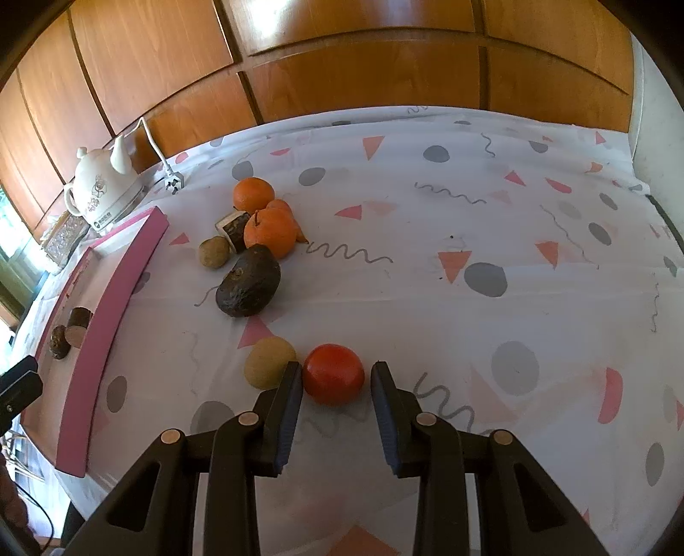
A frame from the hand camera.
Operator: Estimate the distance from the camera to point x=245, y=271. Roughly is fine. Reply in plain English.
Robot: From the viewpoint of this photo, point x=245, y=271 is 15 cm away.
Operator: Estimate the distance from the camera to point x=288, y=421. Roughly is fine. Reply in plain English.
Robot: From the viewpoint of this photo, point x=288, y=421 is 8 cm away.
Operator: Estimate the distance from the camera to point x=340, y=473. Roughly is fine. Reply in plain English.
Robot: From the viewpoint of this photo, point x=340, y=473 is 10 cm away.
Operator: Estimate the distance from the camera to point x=243, y=104. Roughly is fine. Reply in plain English.
Robot: From the viewpoint of this photo, point x=243, y=104 is 34 cm away.
